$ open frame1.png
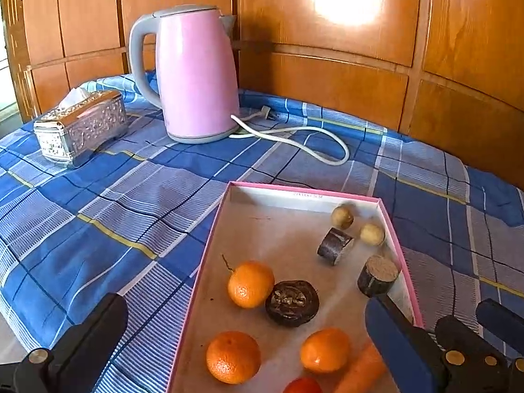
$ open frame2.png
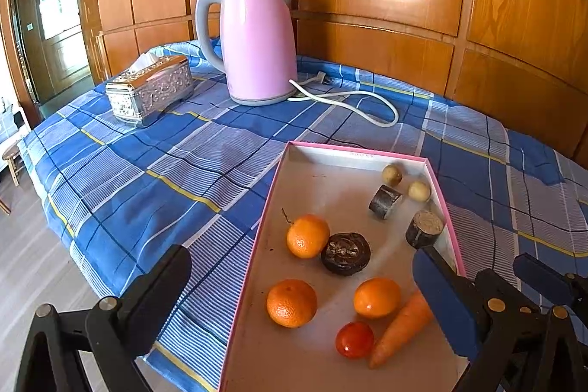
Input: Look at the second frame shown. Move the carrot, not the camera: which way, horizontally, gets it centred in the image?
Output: Left
